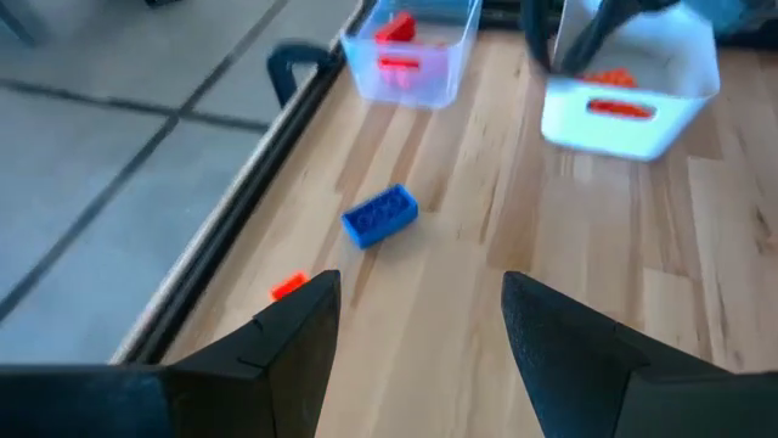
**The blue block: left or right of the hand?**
Left

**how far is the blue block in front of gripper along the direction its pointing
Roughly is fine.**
10 inches

